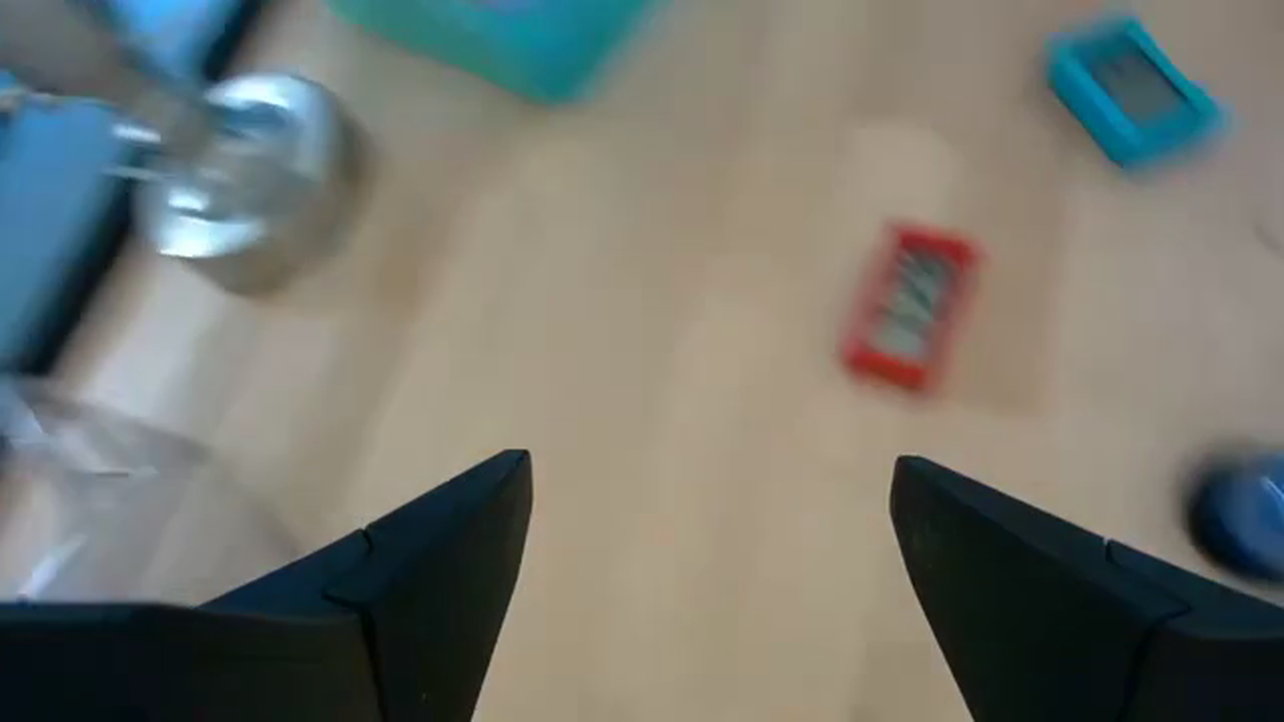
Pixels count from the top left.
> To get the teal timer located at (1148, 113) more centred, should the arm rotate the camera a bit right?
yes
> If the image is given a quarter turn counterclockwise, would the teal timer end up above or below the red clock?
above
